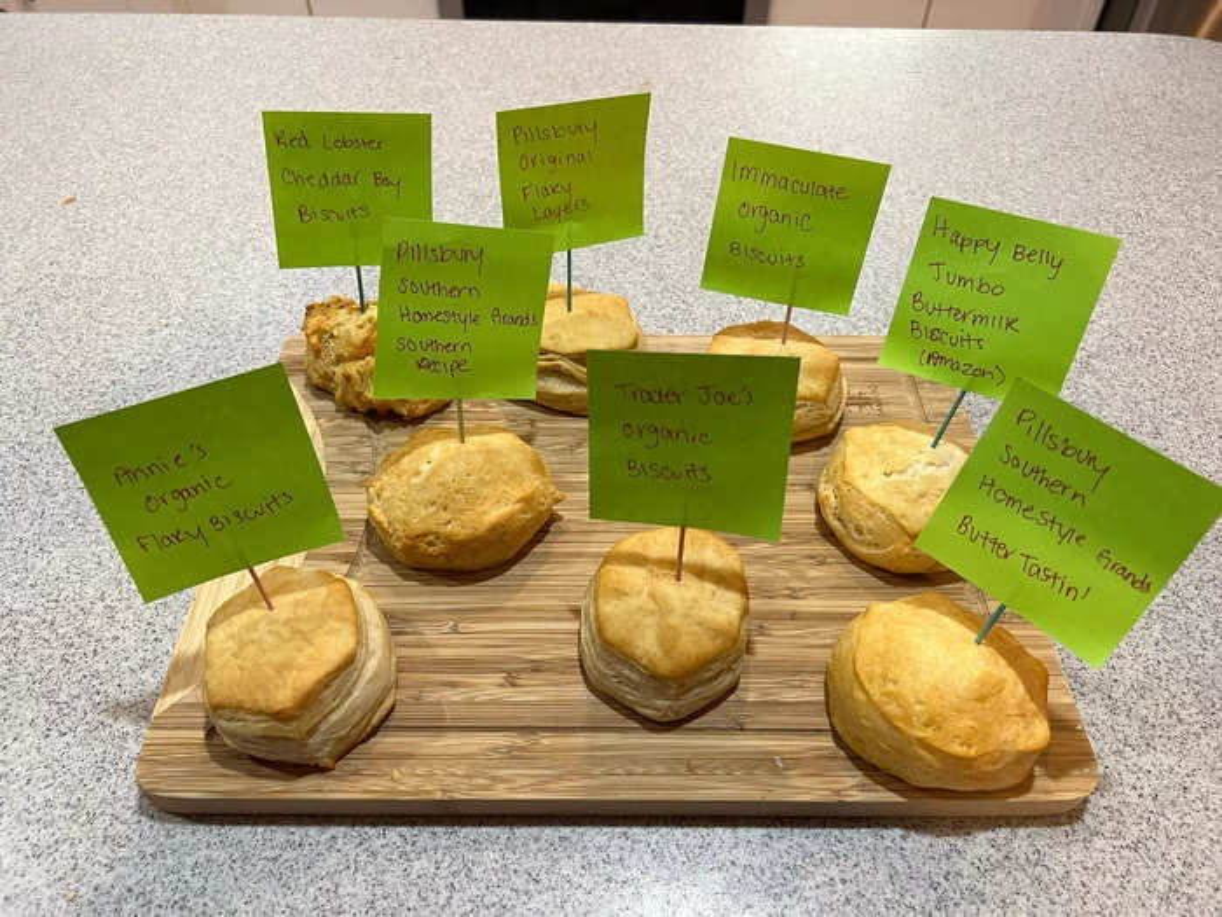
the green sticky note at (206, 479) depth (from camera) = 15 inches
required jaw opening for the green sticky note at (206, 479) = 3 inches
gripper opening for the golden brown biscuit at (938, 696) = 3 inches
